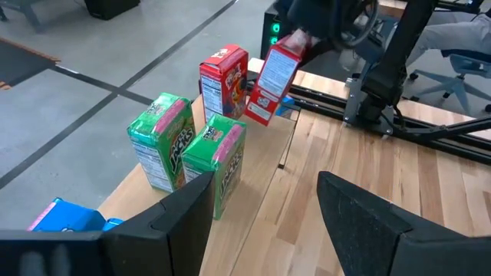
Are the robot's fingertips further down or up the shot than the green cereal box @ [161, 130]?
Down.
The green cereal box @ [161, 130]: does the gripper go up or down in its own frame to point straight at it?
Down.
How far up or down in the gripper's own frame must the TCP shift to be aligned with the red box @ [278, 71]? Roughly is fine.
Up: 3 centimetres.
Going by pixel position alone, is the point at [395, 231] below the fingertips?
Yes.
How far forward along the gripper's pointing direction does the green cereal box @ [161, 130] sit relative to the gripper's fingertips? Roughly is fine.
About 16 centimetres.
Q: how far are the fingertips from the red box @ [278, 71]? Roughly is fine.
About 24 centimetres.
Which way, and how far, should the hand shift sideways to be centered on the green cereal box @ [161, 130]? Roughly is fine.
Left: 10 centimetres.
